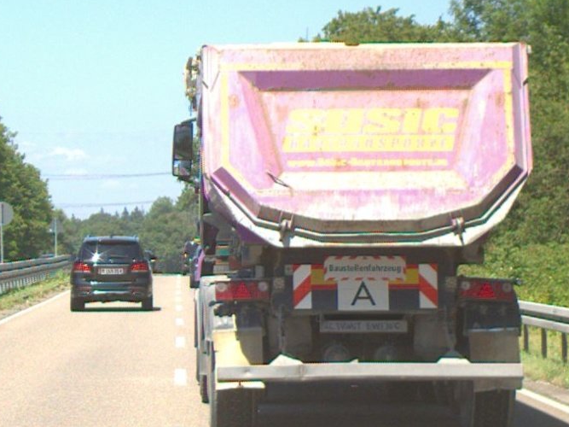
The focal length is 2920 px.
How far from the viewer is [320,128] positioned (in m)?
21.5

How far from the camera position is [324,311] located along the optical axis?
2208cm

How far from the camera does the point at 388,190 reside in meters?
21.3

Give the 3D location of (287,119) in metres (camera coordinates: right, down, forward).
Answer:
(0.02, -0.67, 21.40)

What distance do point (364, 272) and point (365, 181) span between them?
3.58 feet

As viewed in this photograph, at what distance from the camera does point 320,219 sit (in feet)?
69.5

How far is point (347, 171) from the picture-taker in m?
21.3

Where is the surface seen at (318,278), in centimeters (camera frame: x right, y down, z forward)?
(25, 48, 2176)

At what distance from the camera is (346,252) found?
2140 centimetres

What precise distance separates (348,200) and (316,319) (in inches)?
43.6

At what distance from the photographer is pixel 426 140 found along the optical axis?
70.4 ft

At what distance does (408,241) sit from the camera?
21196 millimetres

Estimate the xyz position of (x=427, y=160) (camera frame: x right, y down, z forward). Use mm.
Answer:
(1043, -382, 21398)

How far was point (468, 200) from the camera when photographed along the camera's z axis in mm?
21195
